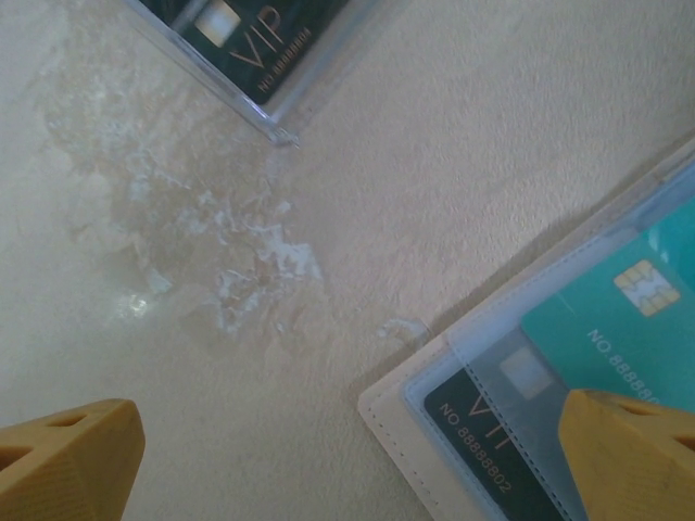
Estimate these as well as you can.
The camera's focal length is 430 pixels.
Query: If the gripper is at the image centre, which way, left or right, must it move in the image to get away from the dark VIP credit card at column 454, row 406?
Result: left
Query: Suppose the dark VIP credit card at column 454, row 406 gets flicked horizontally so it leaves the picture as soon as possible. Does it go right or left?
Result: right
